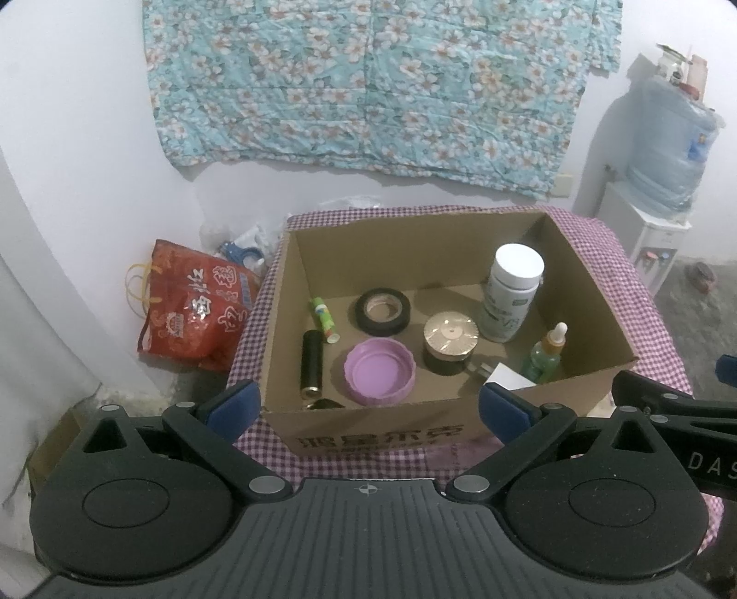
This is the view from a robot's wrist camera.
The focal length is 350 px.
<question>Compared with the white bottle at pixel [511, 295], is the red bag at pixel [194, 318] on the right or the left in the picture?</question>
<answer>left</answer>
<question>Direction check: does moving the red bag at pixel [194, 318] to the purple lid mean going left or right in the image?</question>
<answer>right</answer>
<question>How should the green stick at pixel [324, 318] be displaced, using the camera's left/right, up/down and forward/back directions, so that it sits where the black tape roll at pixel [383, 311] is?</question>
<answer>right by 2.7 in; up by 0.3 in; forward by 0.6 in</answer>
